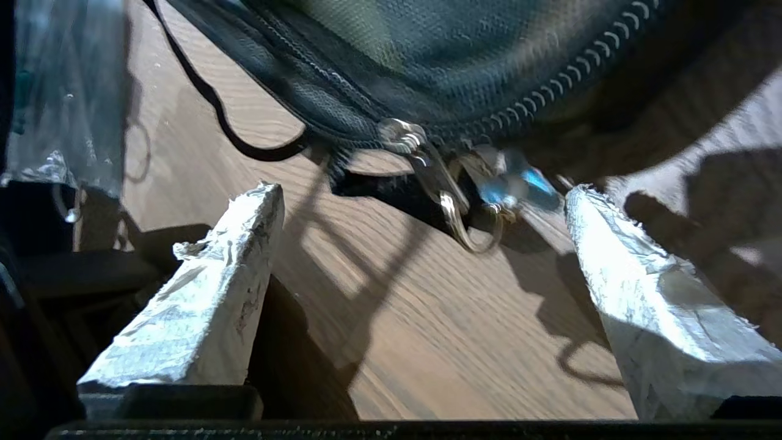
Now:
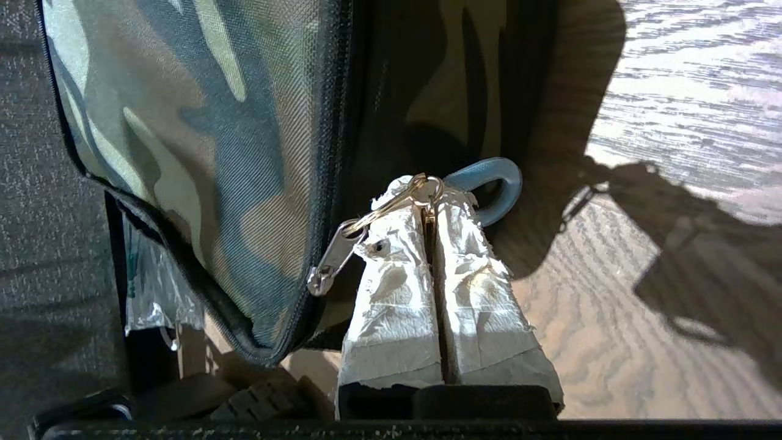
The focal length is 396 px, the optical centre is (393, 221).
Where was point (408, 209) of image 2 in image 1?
moved
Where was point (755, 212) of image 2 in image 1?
out of view
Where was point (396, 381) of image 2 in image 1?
on the gripper
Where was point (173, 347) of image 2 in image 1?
[70, 218]
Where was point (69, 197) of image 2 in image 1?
out of view
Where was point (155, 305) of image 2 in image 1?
[54, 153]
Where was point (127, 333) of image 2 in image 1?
[5, 184]
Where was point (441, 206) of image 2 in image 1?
moved
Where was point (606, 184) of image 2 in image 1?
out of view
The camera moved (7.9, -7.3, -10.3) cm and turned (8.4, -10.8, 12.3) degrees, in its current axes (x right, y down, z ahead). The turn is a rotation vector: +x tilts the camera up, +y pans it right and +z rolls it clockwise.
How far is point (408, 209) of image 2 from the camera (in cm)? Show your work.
Match in image 1: it moved, so can't triangulate
Depth by eye ≈ 10.6 cm
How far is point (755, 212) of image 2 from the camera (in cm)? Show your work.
Match in image 1: out of view, so can't triangulate
Depth by eye ≈ 18.5 cm
